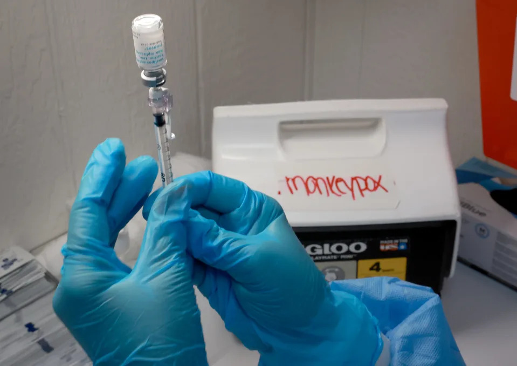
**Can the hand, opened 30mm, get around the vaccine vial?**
Yes

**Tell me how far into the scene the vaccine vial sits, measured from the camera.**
Approximately 429mm

